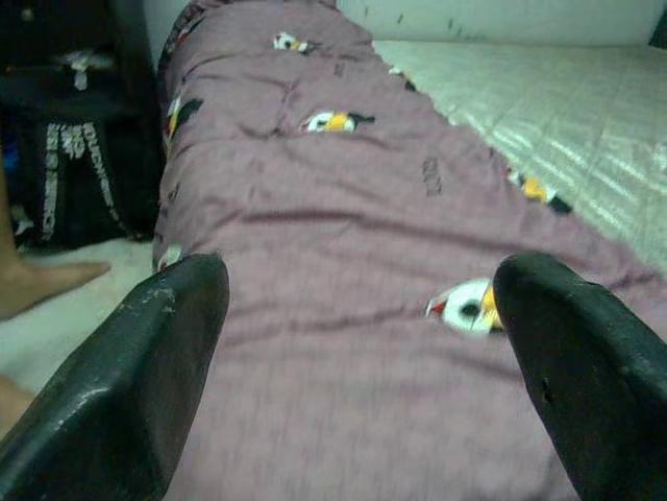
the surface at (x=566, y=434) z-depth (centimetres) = 7.4
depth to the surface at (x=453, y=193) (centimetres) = 57.6
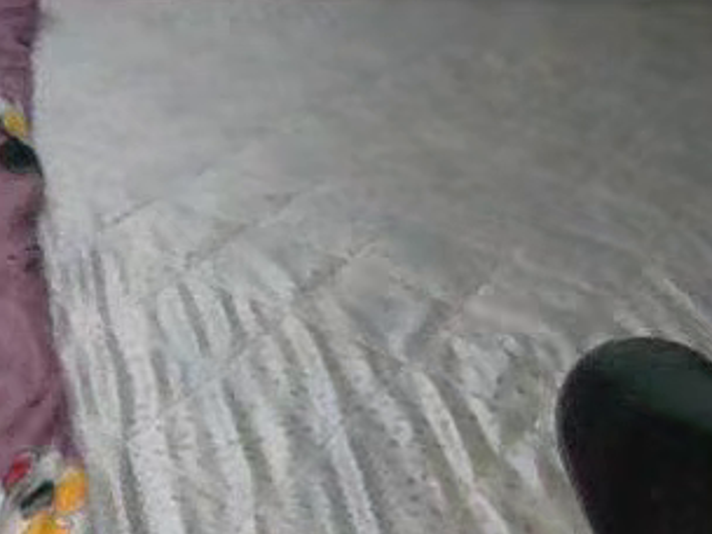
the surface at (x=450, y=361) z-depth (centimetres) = 70.1
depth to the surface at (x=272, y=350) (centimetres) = 67.7
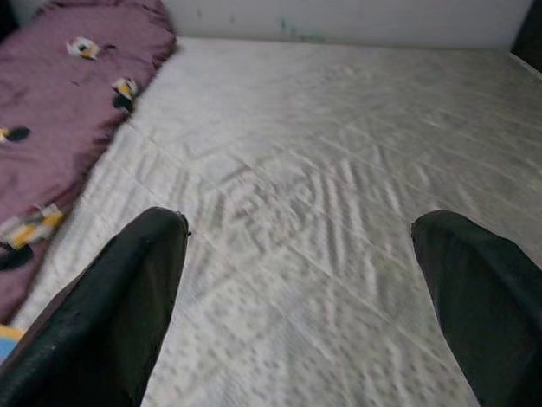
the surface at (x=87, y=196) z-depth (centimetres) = 64.2
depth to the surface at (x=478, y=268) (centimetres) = 7.4
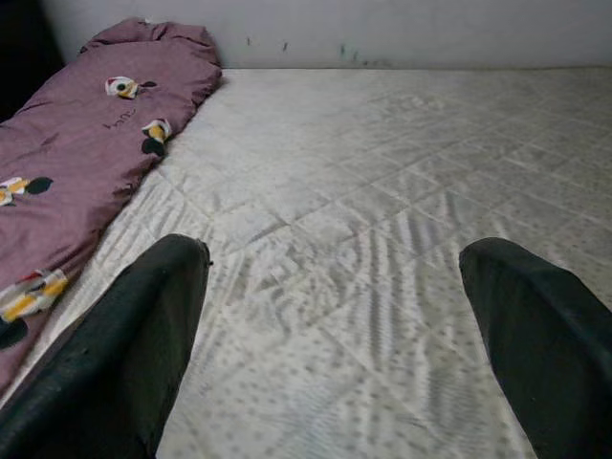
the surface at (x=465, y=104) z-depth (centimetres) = 100.6
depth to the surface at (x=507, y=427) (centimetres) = 39.5
